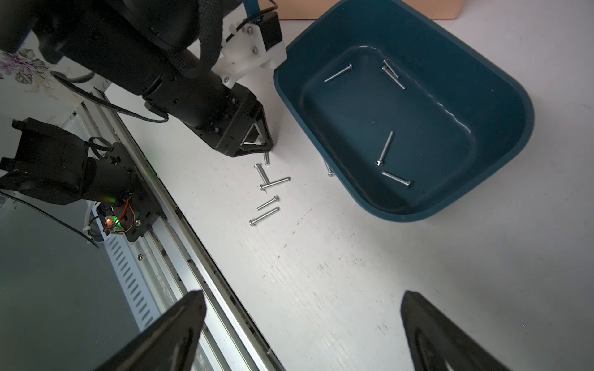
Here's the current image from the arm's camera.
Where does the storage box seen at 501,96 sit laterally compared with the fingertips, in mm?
183 millimetres to the right.
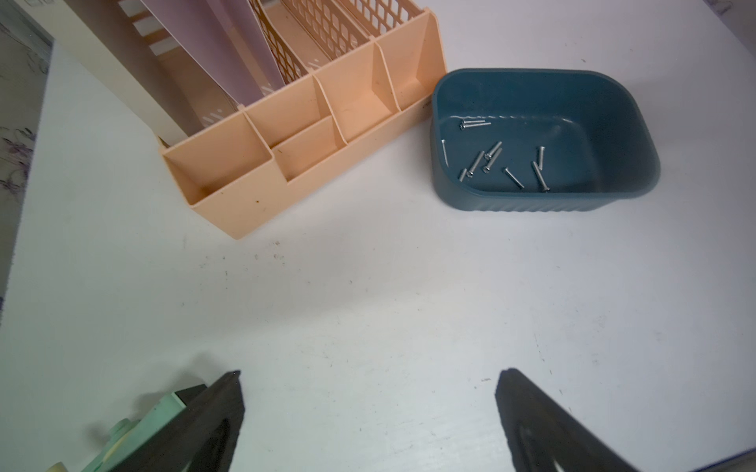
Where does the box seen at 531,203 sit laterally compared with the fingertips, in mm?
177 millimetres to the right.
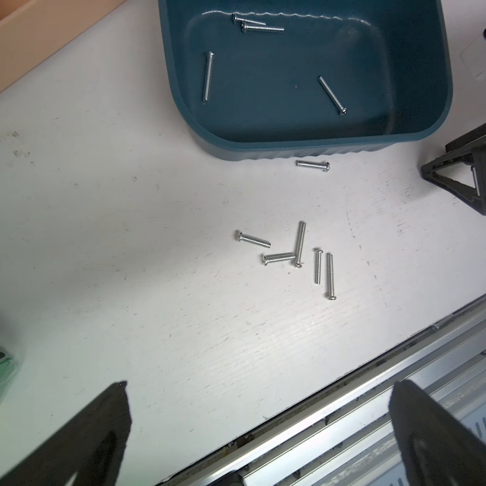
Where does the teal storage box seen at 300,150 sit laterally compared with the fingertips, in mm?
29 millimetres to the right.
